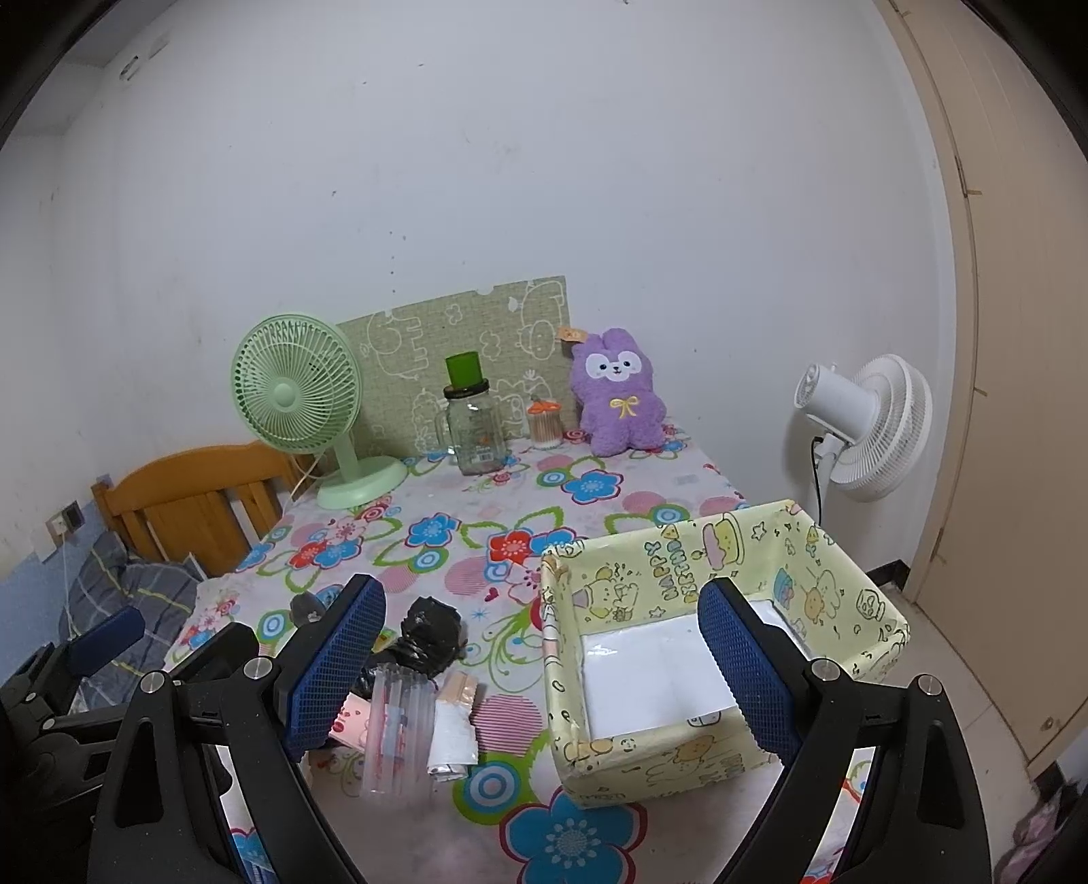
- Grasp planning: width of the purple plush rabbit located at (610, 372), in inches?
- 4.6 inches, roughly.
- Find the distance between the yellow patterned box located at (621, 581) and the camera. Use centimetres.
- Estimated at 28.8 centimetres.
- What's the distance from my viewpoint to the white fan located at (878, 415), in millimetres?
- I'd estimate 562 millimetres.
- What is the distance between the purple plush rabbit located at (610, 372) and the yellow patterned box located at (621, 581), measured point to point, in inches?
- 16.8 inches
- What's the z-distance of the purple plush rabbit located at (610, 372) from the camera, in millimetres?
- Roughly 644 millimetres from the viewpoint.
